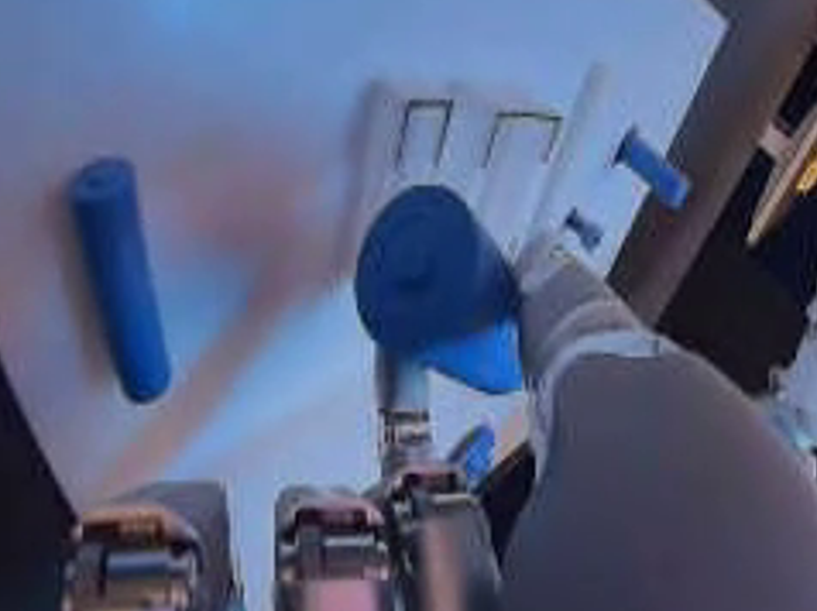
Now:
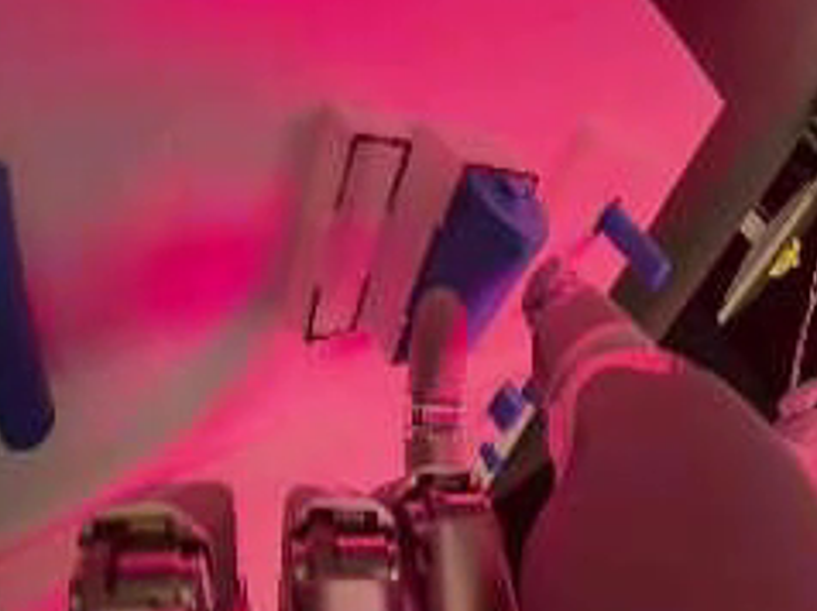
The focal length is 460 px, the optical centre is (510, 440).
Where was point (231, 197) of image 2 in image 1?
[307, 168]
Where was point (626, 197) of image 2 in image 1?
[643, 125]
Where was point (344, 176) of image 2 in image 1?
[401, 138]
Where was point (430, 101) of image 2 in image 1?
[464, 65]
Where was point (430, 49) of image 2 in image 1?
[461, 21]
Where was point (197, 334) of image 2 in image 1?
[282, 290]
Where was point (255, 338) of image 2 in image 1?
[330, 289]
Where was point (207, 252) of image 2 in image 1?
[289, 217]
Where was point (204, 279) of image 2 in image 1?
[287, 241]
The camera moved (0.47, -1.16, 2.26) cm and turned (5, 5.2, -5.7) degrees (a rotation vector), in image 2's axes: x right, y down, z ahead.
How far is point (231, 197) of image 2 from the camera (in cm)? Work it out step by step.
In image 1: (307, 168)
Lens distortion: too large to triangulate
Estimated depth ≈ 9.4 cm
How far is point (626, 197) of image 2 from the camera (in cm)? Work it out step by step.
In image 1: (643, 125)
Lens distortion: too large to triangulate
Estimated depth ≈ 25.6 cm
